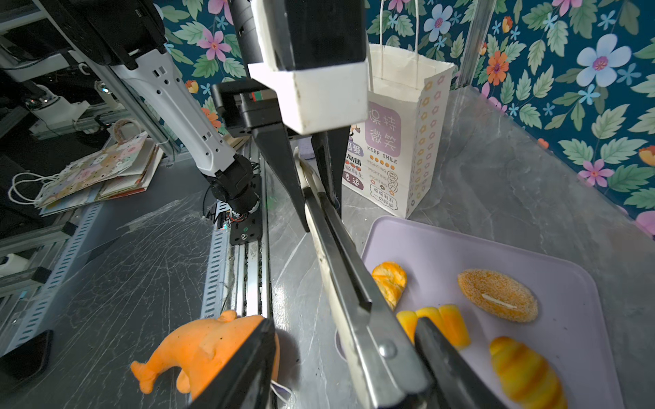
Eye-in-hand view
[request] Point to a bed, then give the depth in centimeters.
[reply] bed not found
[request] Can you tell how far the white paper bag is from the camera? [centimeters] A rough figure will do.
[reply] 34
[request] the spot at x=194, y=345 vs the spot at x=288, y=38, which is further away
[reply] spot at x=194, y=345
